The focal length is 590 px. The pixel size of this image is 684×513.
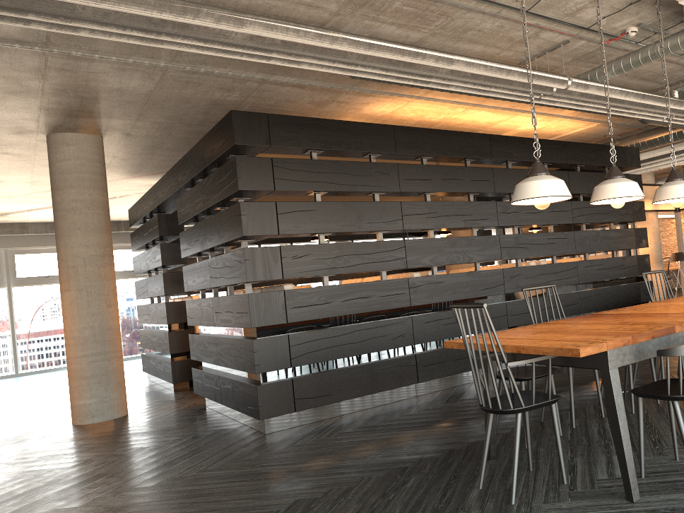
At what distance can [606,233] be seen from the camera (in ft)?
23.7

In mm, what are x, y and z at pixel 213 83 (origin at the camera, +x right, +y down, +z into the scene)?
(-1085, -1542, 5889)

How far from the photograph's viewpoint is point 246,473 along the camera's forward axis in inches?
170

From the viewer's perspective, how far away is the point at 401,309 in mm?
5992

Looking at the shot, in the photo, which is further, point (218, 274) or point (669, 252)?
point (669, 252)

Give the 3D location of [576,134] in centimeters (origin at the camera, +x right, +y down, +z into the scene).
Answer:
(339, -184, 823)

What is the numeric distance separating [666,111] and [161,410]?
21.3 ft

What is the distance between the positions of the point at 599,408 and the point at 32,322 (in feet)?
43.7

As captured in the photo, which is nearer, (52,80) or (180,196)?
(52,80)

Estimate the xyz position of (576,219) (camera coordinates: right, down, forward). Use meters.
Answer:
(2.88, -0.48, 7.01)

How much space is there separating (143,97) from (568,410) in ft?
15.7

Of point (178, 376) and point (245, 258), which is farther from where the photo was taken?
point (178, 376)

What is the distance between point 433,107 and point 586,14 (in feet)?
8.51

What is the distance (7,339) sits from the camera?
1469 centimetres

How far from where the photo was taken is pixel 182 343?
876cm

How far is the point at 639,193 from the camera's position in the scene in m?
3.31

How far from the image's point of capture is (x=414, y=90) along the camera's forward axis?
240 inches

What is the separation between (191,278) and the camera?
7240 mm

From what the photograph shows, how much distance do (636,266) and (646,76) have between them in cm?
285

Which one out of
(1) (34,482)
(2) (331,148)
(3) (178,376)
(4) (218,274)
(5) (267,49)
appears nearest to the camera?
(5) (267,49)

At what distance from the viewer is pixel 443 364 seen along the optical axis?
6.07m

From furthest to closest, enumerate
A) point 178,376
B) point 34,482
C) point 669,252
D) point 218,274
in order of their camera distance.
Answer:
point 669,252 > point 178,376 > point 218,274 > point 34,482

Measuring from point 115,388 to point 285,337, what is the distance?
9.28 ft
